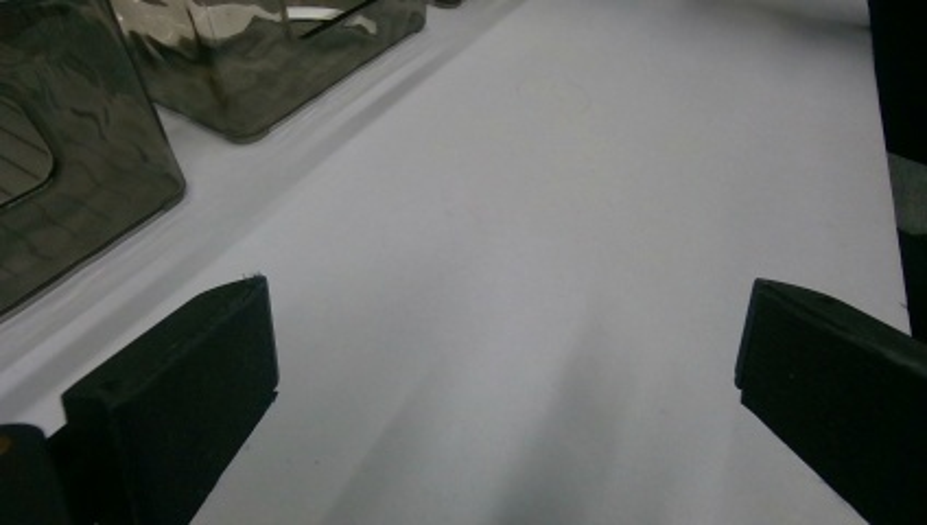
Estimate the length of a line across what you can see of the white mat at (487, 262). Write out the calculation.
Actual size ~ 31.2 cm
Endpoints: (90, 262), (897, 262)
Size in pixels = 897 - 90 = 807 px
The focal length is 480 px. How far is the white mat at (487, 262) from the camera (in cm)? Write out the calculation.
Depth = focal length * actual size / size in pixels = 480 * 31.2 / 807 = 18.6 cm
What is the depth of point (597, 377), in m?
0.152
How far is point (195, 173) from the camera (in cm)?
19.1
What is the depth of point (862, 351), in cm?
6.8
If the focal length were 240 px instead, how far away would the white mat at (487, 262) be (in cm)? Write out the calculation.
Depth = focal length * actual size / size in pixels = 240 * 31.2 / 807 = 9.3 cm
